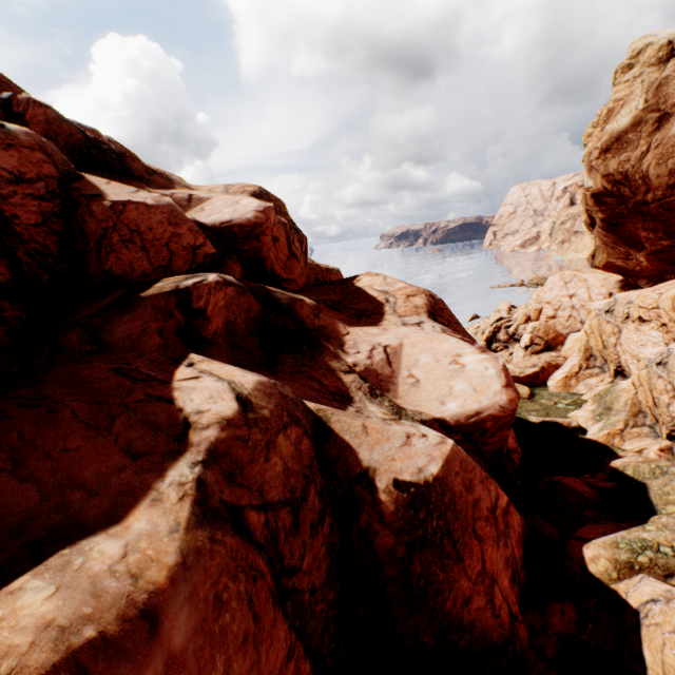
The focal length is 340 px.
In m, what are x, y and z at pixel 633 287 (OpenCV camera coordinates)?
(28.71, -4.86, 32.75)

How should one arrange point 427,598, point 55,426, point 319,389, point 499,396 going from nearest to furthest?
point 55,426 → point 427,598 → point 319,389 → point 499,396

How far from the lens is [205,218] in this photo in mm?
18719

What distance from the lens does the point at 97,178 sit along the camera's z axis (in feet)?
50.6

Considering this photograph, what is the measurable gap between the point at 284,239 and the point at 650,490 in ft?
76.2

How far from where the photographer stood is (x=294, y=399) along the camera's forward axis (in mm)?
9906

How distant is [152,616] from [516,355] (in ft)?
139

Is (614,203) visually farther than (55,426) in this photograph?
Yes

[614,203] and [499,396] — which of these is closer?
[499,396]

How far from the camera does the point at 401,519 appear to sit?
29.1 feet

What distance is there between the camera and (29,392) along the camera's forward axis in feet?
25.0

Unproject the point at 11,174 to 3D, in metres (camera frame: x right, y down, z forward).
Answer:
(-12.37, -6.17, 12.79)

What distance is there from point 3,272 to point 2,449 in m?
9.29

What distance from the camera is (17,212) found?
12484 millimetres

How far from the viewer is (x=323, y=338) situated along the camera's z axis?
52.0 ft

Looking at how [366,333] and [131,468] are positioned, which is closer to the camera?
[131,468]

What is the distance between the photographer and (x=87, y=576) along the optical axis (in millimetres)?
4238

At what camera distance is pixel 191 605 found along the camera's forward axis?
14.7 feet

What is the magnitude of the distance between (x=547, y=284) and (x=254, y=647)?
4690 centimetres

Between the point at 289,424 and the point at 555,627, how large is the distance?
10480mm

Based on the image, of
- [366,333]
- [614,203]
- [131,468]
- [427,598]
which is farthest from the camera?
[614,203]

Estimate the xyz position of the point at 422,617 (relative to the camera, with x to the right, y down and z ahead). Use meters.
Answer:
(2.14, 7.07, 8.52)

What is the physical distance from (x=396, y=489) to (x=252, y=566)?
14.1 feet
